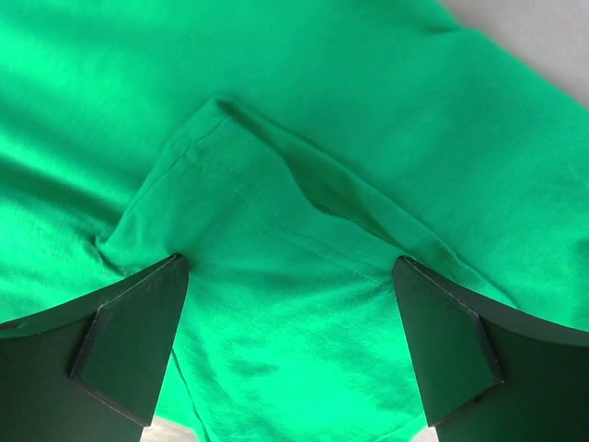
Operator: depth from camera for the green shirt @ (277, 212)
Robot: 13.9cm
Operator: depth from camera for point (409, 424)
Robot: 17.2cm
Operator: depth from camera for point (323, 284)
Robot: 14.7cm
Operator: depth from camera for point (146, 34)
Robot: 12.2cm
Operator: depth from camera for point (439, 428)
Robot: 10.3cm
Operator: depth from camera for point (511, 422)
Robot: 7.2cm
